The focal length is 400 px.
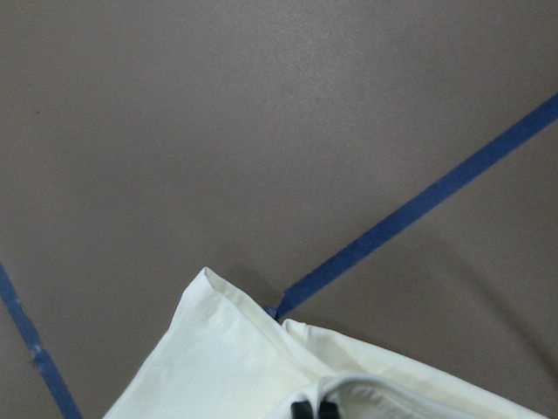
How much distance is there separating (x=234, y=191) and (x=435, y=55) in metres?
0.130

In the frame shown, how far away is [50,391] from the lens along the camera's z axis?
22.9cm

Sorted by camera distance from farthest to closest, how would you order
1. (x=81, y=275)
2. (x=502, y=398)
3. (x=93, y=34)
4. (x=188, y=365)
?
1. (x=93, y=34)
2. (x=81, y=275)
3. (x=188, y=365)
4. (x=502, y=398)

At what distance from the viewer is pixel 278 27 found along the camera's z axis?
0.233 metres

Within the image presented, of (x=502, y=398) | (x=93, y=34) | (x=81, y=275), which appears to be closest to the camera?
(x=502, y=398)

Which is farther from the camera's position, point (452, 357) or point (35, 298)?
point (35, 298)

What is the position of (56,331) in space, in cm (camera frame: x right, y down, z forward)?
(-13.0, 7.1, 23.4)

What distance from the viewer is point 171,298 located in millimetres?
223

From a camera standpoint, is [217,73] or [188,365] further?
[217,73]

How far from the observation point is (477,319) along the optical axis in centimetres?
19.2

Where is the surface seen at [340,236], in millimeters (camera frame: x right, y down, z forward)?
(31, 15, 210)

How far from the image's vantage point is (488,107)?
0.204 m

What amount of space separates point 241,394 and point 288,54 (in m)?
0.184

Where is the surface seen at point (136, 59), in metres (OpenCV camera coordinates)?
(-0.089, -0.091, 0.249)

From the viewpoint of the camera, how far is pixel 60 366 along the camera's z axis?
23.0 centimetres

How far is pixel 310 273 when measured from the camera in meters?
0.210

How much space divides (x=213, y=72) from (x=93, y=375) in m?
0.185

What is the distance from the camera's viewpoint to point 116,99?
0.811ft

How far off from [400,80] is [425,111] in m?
0.022

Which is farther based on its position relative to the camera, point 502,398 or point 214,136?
point 214,136

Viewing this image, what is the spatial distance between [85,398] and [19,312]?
0.066 m

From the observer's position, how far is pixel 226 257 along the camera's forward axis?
0.220 metres

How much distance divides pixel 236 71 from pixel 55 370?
7.92 inches
